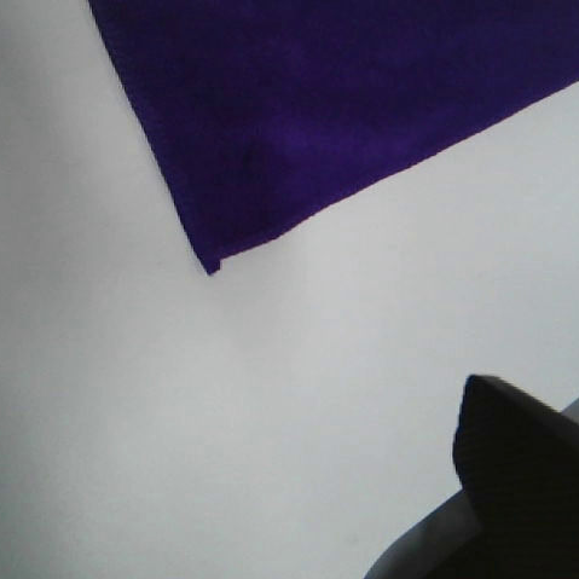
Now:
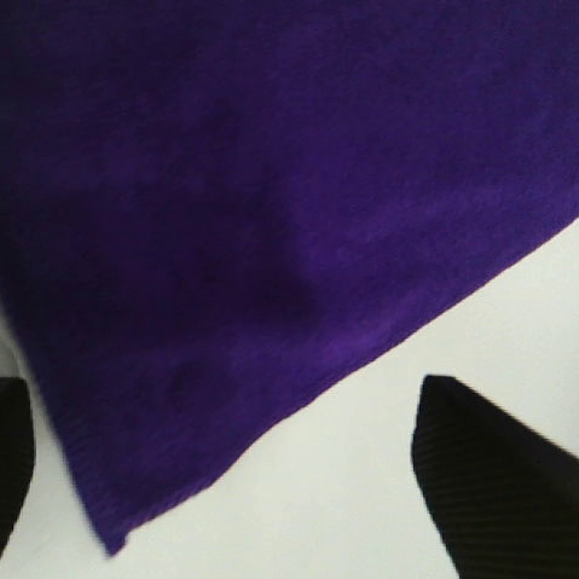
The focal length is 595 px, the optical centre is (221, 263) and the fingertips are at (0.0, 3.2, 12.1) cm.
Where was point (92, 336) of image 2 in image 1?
[185, 116]
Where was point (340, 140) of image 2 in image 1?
out of view
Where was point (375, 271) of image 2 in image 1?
[404, 91]
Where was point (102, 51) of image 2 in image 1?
out of view
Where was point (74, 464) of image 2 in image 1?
[179, 206]
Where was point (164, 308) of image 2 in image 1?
[234, 100]
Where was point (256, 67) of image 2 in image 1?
out of view
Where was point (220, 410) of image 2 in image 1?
[282, 183]
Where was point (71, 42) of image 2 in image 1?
out of view
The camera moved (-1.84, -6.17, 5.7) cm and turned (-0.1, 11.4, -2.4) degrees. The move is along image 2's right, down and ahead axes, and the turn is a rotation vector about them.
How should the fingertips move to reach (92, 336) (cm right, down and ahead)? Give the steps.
In image 1: (185, 116)
Lens distortion: small
Without the rotation = (185, 116) rotated by (0.1, -11.4, 2.4) degrees = (70, 106)
Shift in y = 106 - 336 = -230 px
Pixels from centre = 106 - 263 = -157 px
Depth = (focal length * move down - pixels from centre * move ahead) / shift = (595 * (-6.17) - (-157) * 5.7) / (-230) = (-3671.15 - (-894.9)) / (-230) = -2776.25 / (-230) = 12.1 cm
Right of the camera = (x - centre x) * depth / focal length = (92 - 221) * 12.1 / 595 = -2.6 cm
Down from the camera = (y - centre y) * depth / focal length = (336 - 263) * 12.1 / 595 = 1.5 cm
Offset = (right, down, depth) - fingertips = (-2.6, 1.5, 12.1) - (0.0, 3.2, 12.1) = (-2.6, -1.7, 0.0) cm
Is that point where the fingertips would close? maybe
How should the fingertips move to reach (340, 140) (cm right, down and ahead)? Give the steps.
In image 1: out of view, so can't triangulate
Depth ≈ 14.9 cm
Right of the camera = (x - centre x) * depth / focal length = (340 - 221) * 14.9 / 595 = 3.0 cm
Down from the camera = (y - centre y) * depth / focal length = (140 - 263) * 14.9 / 595 = -3.1 cm
Offset = (right, down, depth) - fingertips = (3.0, -3.1, 14.9) - (0.0, 3.2, 12.1) = (3.0, -6.3, 2.8) cm
Is that point where the fingertips would close? no
